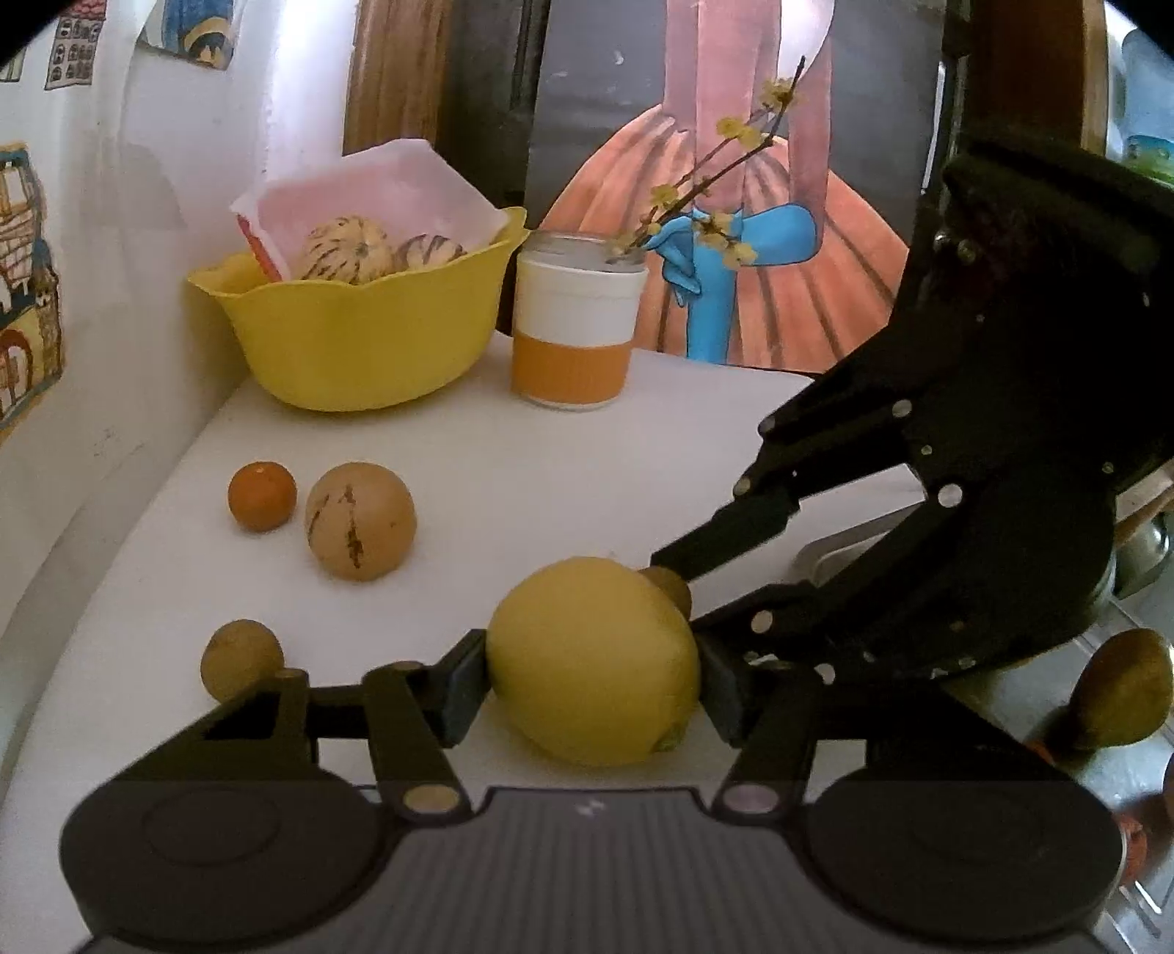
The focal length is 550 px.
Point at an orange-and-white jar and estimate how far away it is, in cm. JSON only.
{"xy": [577, 299], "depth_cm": 29.8}
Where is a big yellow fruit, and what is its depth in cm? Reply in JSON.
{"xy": [593, 657], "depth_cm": 12.5}
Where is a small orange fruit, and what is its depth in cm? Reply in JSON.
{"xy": [263, 492], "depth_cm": 20.2}
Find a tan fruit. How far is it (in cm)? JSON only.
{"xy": [242, 654], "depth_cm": 13.4}
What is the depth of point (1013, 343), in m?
0.11
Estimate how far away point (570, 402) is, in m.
0.34
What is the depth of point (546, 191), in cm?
56.5
